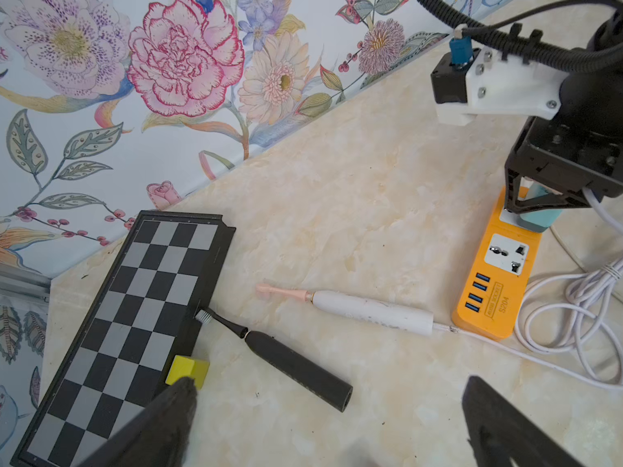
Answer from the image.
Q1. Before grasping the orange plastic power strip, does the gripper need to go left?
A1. No.

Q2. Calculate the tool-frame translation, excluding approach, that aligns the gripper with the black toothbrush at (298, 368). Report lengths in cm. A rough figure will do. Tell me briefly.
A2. Go 3cm left and 16cm down.

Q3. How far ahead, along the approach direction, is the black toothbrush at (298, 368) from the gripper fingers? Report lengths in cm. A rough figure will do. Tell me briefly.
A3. Roughly 14cm.

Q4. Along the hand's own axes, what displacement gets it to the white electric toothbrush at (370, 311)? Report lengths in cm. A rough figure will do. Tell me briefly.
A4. Move 4cm right, 11cm down and 17cm forward.

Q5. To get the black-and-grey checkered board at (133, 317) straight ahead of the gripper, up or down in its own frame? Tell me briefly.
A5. It's down.

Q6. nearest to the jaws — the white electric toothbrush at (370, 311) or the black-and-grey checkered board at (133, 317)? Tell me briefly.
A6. The white electric toothbrush, it's closer.

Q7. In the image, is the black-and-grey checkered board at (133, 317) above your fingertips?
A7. Yes.

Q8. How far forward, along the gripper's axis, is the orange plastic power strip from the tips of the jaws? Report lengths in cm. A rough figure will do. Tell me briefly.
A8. That'd be 15cm.

